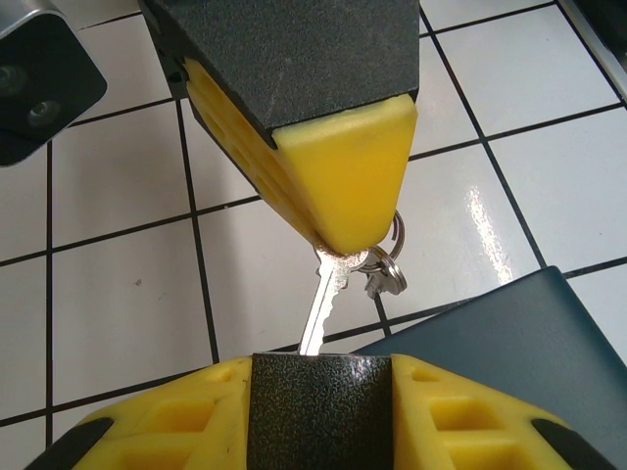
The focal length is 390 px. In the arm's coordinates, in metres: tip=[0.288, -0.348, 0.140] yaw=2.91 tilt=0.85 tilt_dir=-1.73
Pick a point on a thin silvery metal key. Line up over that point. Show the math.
Thin silvery metal key: pixel (325, 299)
Spot straight below the gripper: (317, 378)
Offset right in the picture ≈ 0.003 m
Offset up in the picture ≈ 0.019 m
Picture right, in the arm's axes = (cos(yaw), sin(yaw)) = (cos(2.91), sin(2.91)) = (-0.973, 0.230)
Picture up, in the arm's axes = (-sin(yaw), cos(yaw)) = (-0.230, -0.973)
Move = offset right × picture right + offset up × picture up = 0.003 × (-0.973, 0.230) + 0.019 × (-0.230, -0.973) = (-0.007, -0.018) m
New position = tip + move = (0.288, -0.348) + (-0.007, -0.018) = (0.281, -0.366) m
Length of the move = √((-0.007)² + (-0.018)²) = 0.019 m
Lined up to begin with (within 0.02 m)? 0.019 < 0.02, so yes
